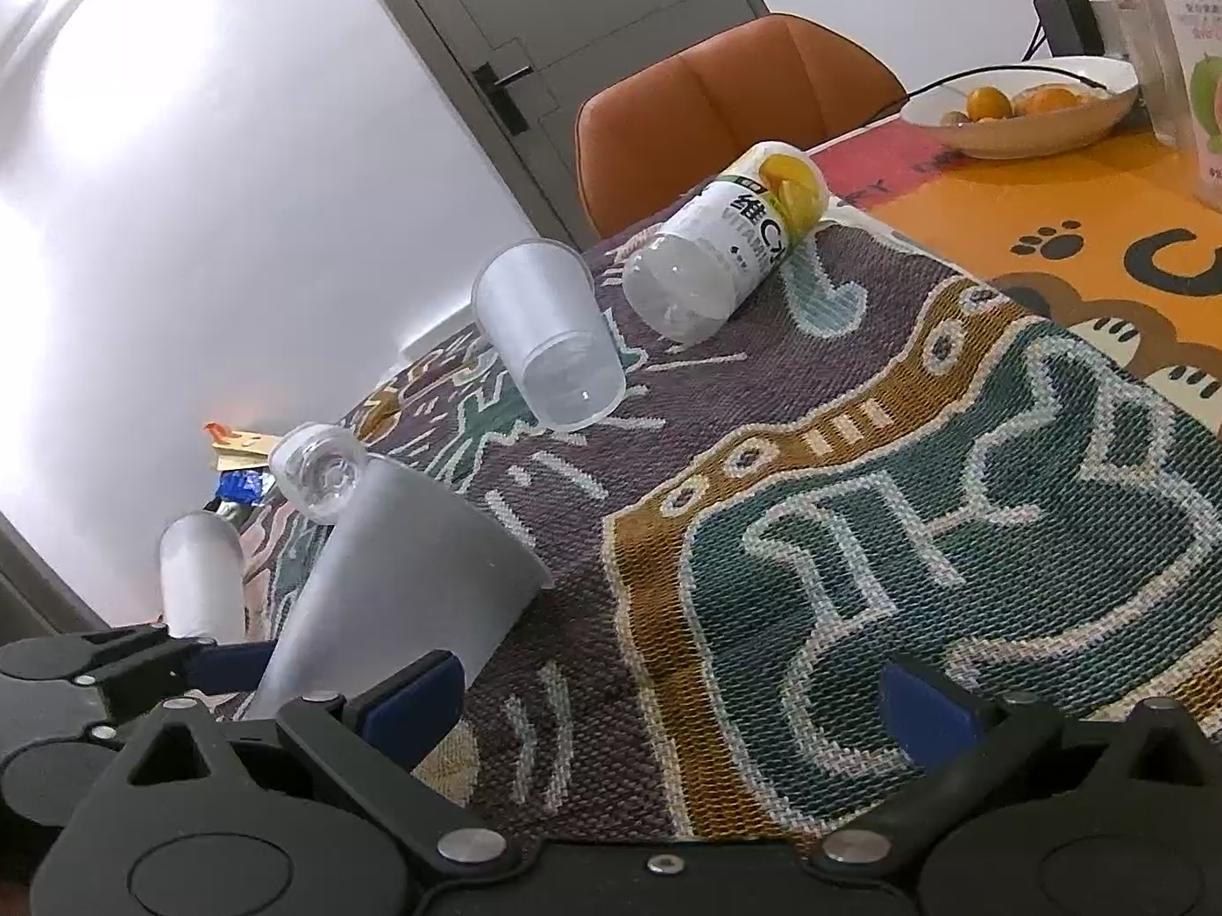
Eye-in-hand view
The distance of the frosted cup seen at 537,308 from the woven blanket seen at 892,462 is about 21.9 cm.
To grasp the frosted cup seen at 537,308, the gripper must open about 5.9 cm.
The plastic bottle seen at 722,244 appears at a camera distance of 31.1 cm.
